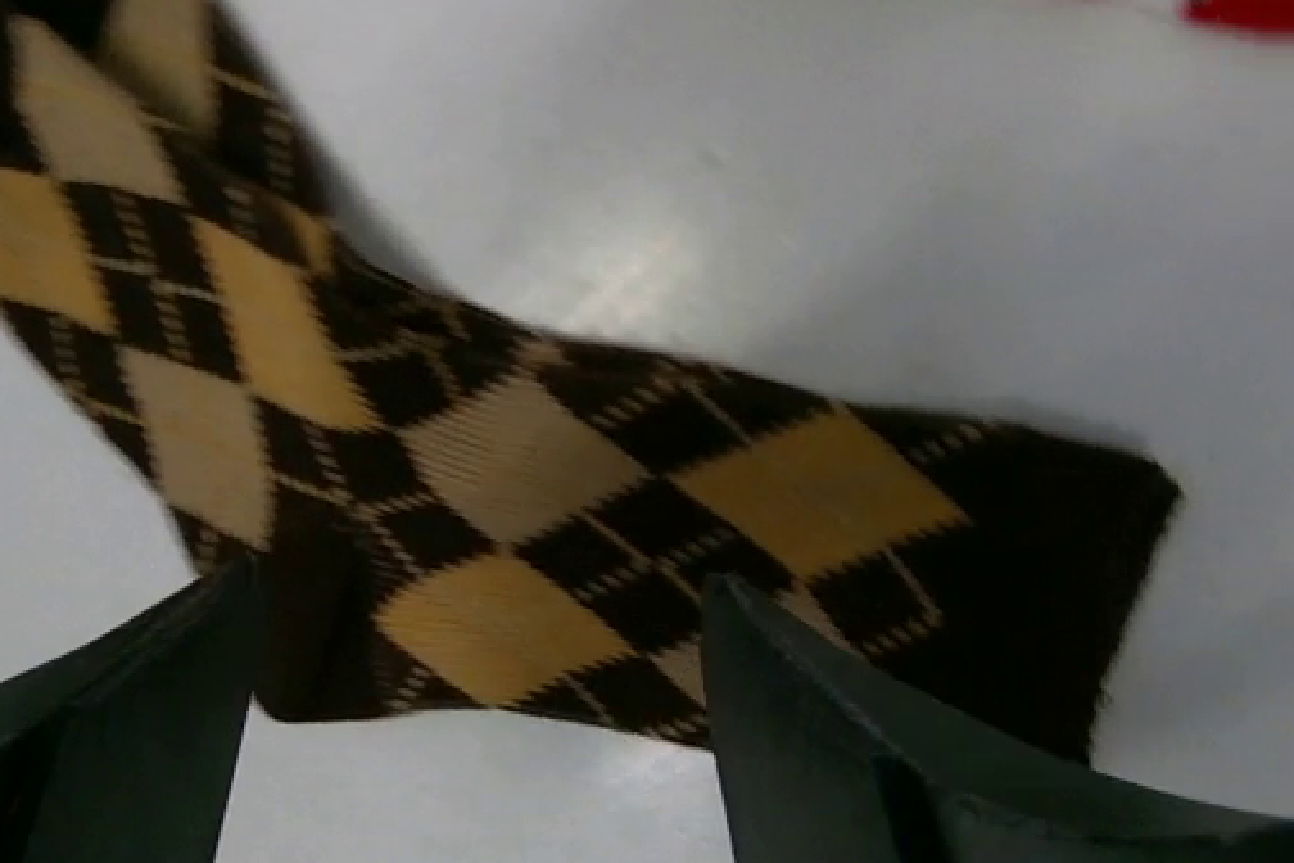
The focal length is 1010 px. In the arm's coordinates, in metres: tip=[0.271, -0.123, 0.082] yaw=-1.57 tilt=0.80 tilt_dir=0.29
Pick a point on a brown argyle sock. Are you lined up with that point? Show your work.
Brown argyle sock: pixel (489, 509)
Spot straight below the gripper: (571, 527)
Offset right in the image ≈ -0.017 m
Offset up in the image ≈ 0.002 m
Image right, in the arm's axes = (cos(yaw), sin(yaw)) = (cos(-1.57), sin(-1.57)) = (0.001, -1.000)
Image up, in the arm's axes = (-sin(yaw), cos(yaw)) = (1.000, 0.001)
Move = offset right × image right + offset up × image up = -0.017 × (0.001, -1.000) + 0.002 × (1.000, 0.001) = (0.002, 0.017) m
Target = tip + move = (0.271, -0.123) + (0.002, 0.017) = (0.273, -0.106) m
Distance to move = √(0.002² + 0.017²) = 0.017 m
Lined up (within 0.02 m)? 0.017 < 0.02, so yes
